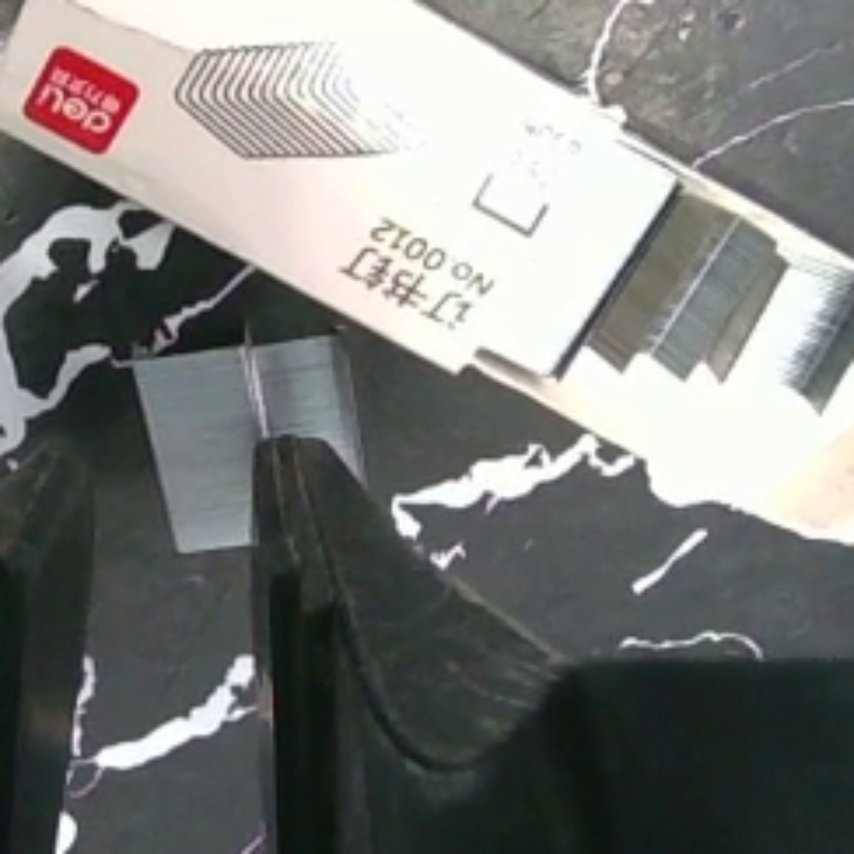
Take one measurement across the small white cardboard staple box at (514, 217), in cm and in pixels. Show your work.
True size ≈ 2.9 cm
Endpoints: (434, 362), (580, 99)
Size in pixels = √((580 − 434)² + (362 − 99)²) = 301 px
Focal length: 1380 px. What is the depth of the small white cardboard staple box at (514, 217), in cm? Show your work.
Depth = focal length × true size ÷ size in pixels = 1380 × 2.9 ÷ 301 = 13.3 cm
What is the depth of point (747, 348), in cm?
14.8
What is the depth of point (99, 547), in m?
0.164
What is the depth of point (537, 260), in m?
0.130
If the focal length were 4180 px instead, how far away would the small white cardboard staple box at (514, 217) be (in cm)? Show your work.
Depth = focal length × true size ÷ size in pixels = 4180 × 2.9 ÷ 301 = 40.3 cm
